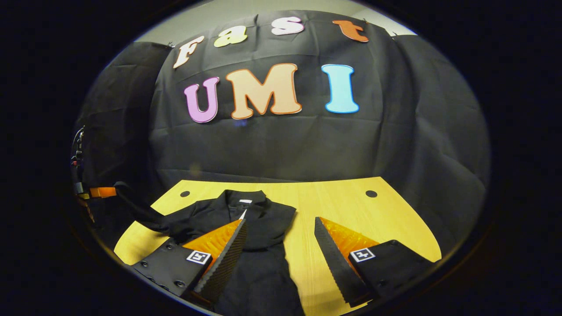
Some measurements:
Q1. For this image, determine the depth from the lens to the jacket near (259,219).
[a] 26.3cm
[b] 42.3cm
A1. b

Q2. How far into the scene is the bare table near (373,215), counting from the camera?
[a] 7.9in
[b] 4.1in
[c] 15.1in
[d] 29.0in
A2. c

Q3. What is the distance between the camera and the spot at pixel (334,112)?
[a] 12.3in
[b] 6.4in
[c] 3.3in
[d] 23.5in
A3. d

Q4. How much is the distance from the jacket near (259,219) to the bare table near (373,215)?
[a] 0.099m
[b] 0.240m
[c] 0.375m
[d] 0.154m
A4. c

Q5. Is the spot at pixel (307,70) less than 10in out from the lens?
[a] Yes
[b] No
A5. b

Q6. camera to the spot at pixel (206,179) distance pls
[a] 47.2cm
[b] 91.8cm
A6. b

